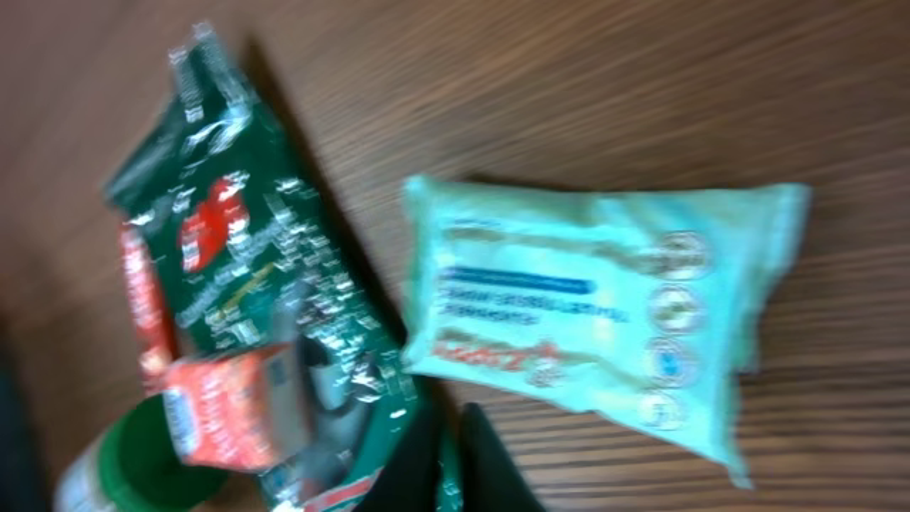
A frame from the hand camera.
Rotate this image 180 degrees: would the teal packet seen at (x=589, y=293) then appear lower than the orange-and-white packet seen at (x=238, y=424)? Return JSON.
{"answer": "yes"}
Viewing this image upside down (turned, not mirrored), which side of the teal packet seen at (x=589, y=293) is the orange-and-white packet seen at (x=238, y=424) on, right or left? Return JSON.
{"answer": "right"}
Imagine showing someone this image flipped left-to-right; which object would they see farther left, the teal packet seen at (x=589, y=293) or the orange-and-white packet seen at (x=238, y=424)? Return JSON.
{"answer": "the teal packet"}
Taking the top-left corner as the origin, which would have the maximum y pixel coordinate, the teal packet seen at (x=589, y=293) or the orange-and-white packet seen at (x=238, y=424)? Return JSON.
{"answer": "the orange-and-white packet"}
